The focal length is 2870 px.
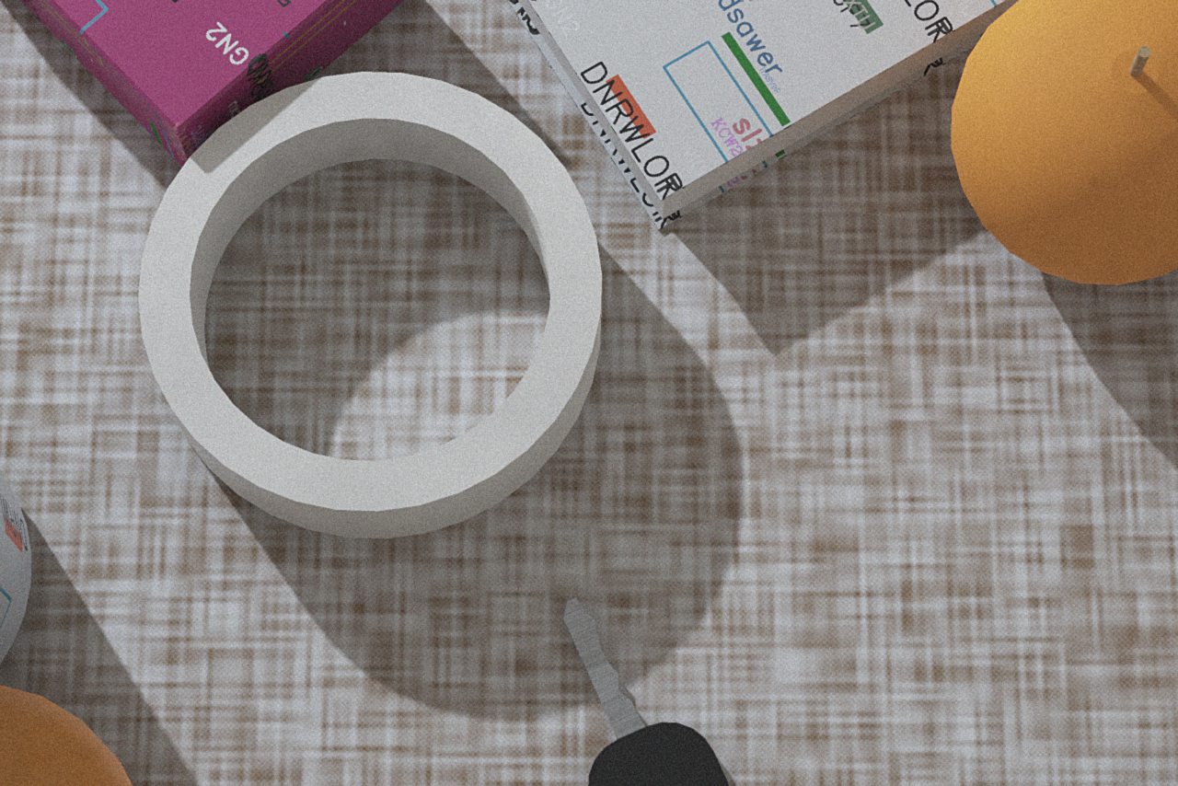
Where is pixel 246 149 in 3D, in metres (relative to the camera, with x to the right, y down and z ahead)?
(-0.073, -0.052, 0.611)

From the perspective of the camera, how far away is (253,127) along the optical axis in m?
0.613

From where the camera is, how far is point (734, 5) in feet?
2.054

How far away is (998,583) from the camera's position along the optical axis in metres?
0.609

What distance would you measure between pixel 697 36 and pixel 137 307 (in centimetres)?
13.6

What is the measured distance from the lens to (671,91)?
620mm

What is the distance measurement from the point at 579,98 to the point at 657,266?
4.3 cm

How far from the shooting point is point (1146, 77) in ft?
1.891

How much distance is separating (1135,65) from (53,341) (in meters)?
0.238

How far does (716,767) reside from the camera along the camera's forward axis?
595 mm

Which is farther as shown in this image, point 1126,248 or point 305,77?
point 305,77

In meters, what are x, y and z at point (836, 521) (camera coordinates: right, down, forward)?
(0.053, 0.027, 0.613)

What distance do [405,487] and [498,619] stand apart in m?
0.038

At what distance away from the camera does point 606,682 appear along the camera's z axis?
60.0 cm

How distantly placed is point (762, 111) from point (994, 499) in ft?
0.318

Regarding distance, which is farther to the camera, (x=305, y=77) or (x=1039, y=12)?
(x=305, y=77)

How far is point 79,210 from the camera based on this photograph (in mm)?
633

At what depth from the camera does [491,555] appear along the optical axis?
0.611 metres

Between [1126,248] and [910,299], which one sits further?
[910,299]

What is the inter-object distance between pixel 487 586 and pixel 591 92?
4.29 inches

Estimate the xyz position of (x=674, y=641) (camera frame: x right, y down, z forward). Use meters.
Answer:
(0.018, 0.053, 0.606)
